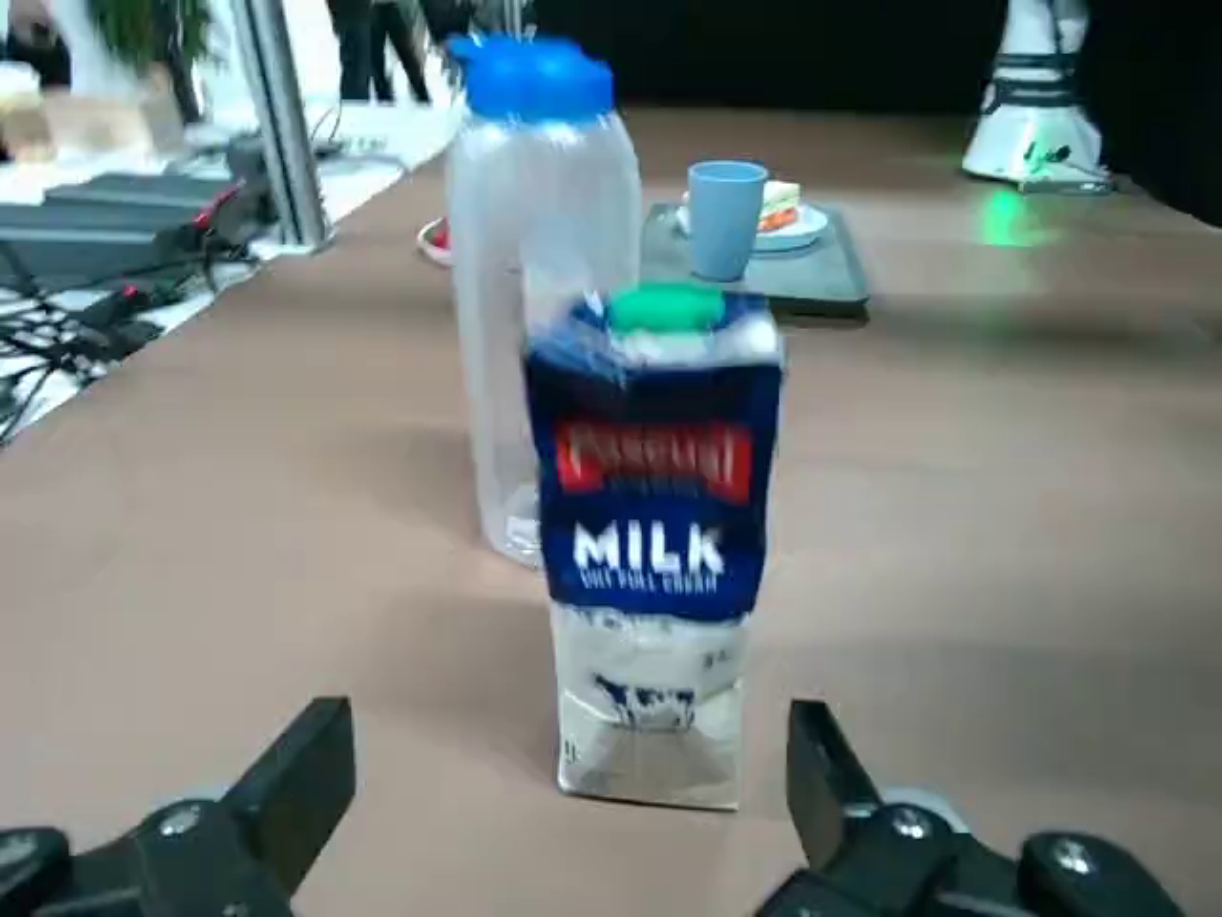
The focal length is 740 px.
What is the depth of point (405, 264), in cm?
83.5
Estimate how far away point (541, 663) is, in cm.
36.1
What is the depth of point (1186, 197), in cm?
105.7
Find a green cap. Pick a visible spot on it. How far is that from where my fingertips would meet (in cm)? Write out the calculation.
Where the fingertips would meet: at (575, 709), depth: about 15.6 cm
Green cap: at (655, 306), depth: about 22.7 cm
Ahead = object depth - fingertip depth = 22.7 - 15.6 = 7.1 cm
Right of the fingertips: about 2.1 cm
Down from the fingertips: about -10.0 cm
Straight-line distance = sqrt(ahead^2 + right^2 + down^2) = sqrt(7.1^2 + 2.1^2 + (-10.0)^2) = 12.4 cm
